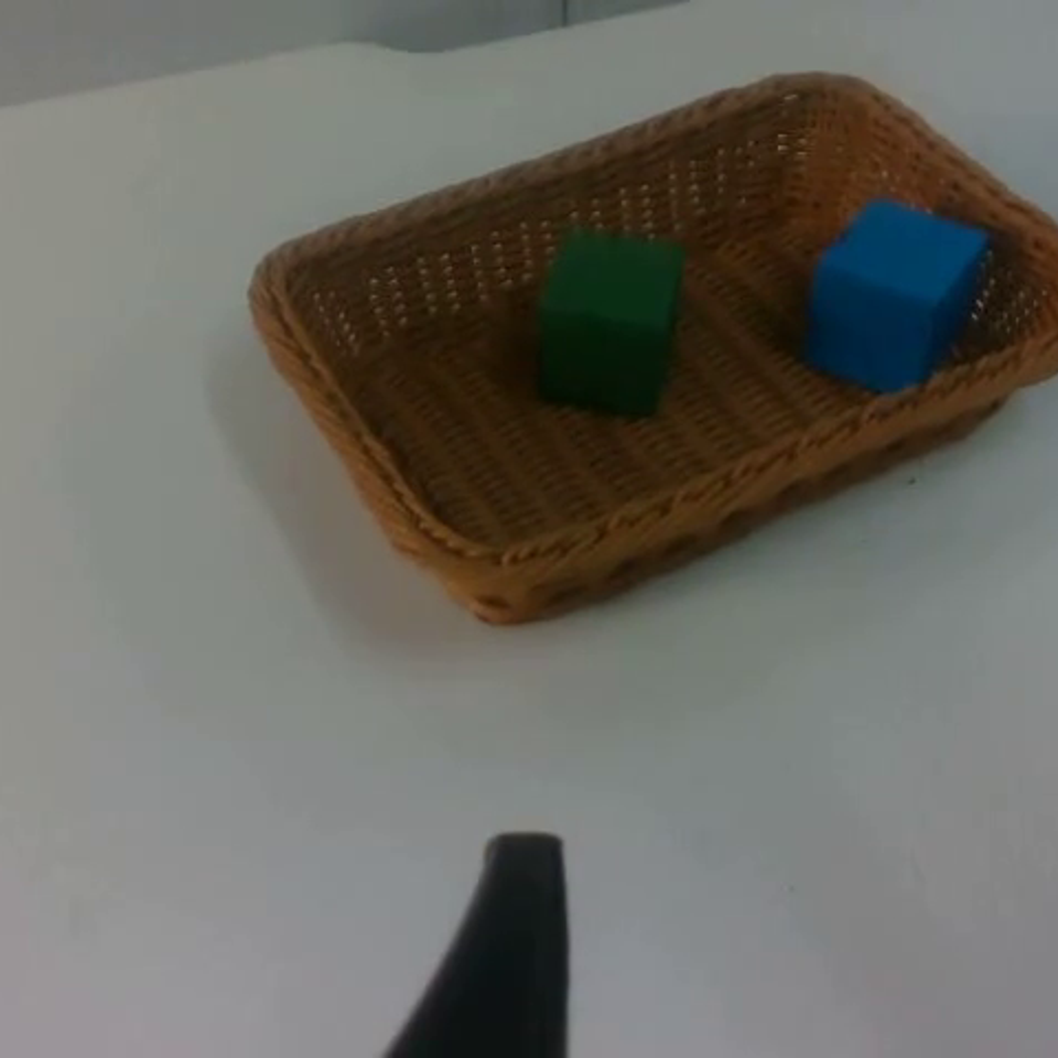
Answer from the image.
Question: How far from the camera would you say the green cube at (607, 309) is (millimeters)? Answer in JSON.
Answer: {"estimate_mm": 502}

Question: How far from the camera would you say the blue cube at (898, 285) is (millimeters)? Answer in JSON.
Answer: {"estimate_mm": 507}

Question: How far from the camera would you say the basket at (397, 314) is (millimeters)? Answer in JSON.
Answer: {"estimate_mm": 555}

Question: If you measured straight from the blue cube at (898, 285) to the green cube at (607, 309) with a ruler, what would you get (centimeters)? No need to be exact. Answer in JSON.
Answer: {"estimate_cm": 11}

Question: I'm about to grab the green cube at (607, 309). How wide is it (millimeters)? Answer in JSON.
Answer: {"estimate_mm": 51}

